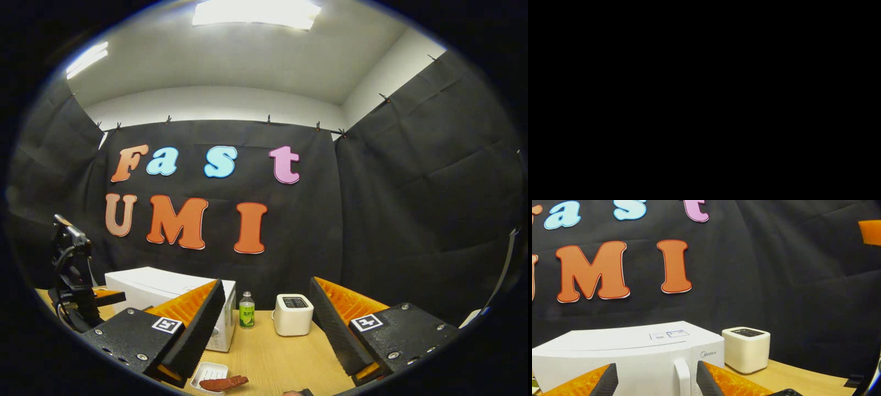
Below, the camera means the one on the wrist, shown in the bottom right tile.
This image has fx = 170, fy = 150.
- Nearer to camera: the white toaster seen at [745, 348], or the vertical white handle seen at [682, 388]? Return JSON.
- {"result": "vertical white handle"}
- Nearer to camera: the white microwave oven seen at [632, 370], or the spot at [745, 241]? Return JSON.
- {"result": "white microwave oven seen at [632, 370]"}
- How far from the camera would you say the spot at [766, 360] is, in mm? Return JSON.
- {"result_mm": 581}
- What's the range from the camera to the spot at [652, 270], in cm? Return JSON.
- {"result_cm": 74.7}
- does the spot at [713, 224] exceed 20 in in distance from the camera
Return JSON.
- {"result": true}
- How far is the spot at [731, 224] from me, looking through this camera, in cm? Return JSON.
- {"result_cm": 96.1}
